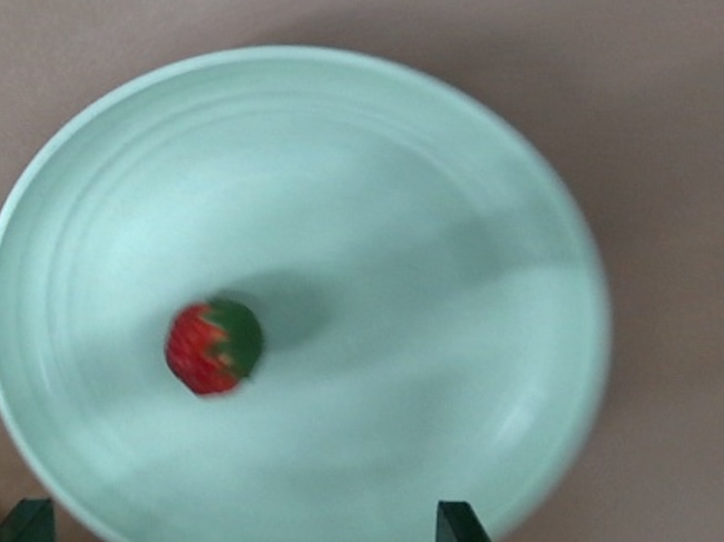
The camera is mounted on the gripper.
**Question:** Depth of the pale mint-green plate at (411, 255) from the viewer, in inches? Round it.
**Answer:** About 8 in from the camera.

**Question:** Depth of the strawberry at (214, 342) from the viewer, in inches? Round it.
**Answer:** About 8 in from the camera.

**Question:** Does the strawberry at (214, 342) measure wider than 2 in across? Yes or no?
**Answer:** no

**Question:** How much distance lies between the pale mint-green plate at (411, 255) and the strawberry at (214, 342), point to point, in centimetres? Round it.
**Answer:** Roughly 7 cm.

